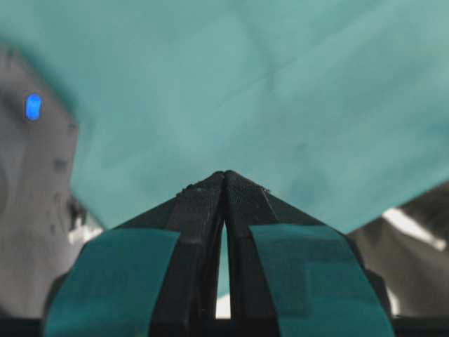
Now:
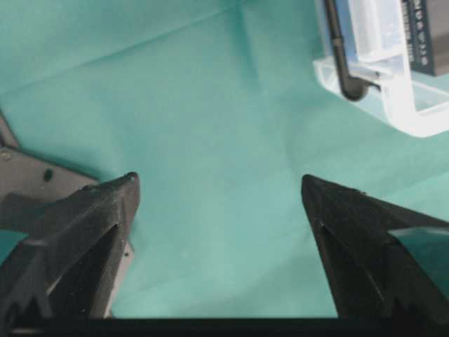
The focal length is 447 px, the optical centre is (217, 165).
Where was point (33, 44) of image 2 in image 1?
out of view
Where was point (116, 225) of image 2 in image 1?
on the gripper
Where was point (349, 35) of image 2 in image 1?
out of view
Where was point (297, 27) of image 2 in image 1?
out of view
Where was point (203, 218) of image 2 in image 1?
[148, 80]
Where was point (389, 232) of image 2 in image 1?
on the gripper
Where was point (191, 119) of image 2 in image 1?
out of view
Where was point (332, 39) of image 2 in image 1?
out of view
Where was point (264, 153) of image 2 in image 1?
out of view
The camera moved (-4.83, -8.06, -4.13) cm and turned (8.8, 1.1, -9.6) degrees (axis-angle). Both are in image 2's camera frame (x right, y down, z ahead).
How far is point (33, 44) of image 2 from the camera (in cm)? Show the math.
Match in image 1: out of view, so can't triangulate
Estimated depth ≈ 38.7 cm
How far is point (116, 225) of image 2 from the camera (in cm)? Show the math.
Match in image 1: it moves with the camera, so can't triangulate
Estimated depth ≈ 14.3 cm
